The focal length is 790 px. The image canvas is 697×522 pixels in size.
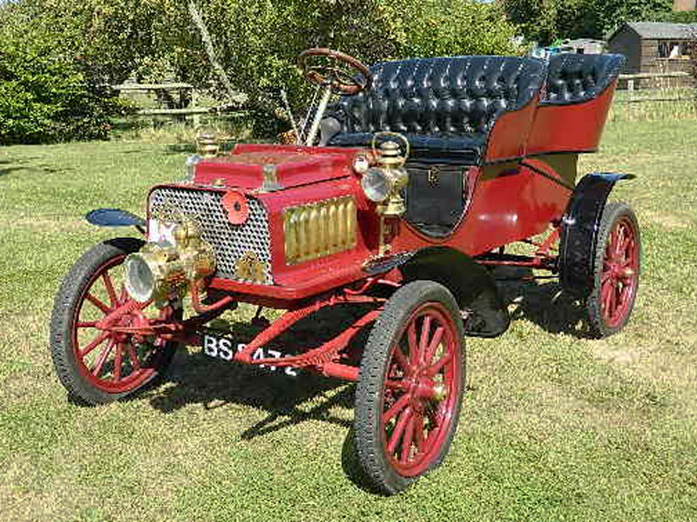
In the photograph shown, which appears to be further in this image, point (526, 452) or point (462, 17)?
point (462, 17)

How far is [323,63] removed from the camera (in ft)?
39.9

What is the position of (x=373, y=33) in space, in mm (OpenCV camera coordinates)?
(429, -3933, 13672)

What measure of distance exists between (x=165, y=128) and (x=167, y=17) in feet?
18.2

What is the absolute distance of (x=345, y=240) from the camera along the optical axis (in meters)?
3.65

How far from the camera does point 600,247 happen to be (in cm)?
468

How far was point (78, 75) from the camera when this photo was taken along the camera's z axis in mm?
17906

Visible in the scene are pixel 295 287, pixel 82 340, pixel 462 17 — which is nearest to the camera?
pixel 295 287

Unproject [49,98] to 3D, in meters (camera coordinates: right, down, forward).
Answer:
(-6.72, -3.65, 17.78)

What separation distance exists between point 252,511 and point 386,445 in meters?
0.60

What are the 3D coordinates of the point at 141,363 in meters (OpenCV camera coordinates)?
(-1.13, 0.56, 4.34)

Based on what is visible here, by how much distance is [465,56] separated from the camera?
554 centimetres

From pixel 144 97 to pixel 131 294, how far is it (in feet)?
112

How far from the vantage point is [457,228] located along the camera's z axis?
4.14 meters

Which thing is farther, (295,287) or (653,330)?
(653,330)

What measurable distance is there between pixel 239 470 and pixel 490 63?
3.20m

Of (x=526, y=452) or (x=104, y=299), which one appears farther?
(x=104, y=299)

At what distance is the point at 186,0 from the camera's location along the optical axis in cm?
1323

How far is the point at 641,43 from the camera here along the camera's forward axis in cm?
4600

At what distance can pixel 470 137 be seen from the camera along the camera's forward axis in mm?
4926

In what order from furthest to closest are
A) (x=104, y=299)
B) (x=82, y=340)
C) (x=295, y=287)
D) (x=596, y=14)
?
(x=596, y=14), (x=104, y=299), (x=82, y=340), (x=295, y=287)

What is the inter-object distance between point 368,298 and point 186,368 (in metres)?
1.50

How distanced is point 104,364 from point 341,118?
2239mm
